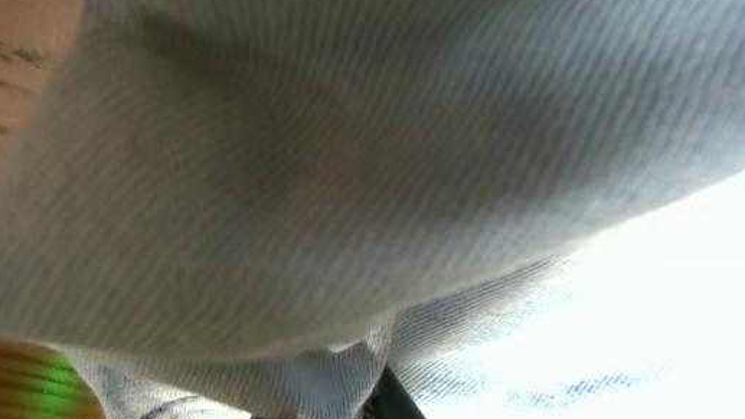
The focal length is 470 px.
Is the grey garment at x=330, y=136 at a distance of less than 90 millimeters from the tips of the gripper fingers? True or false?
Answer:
true
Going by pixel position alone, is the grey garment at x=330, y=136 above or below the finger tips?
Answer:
above
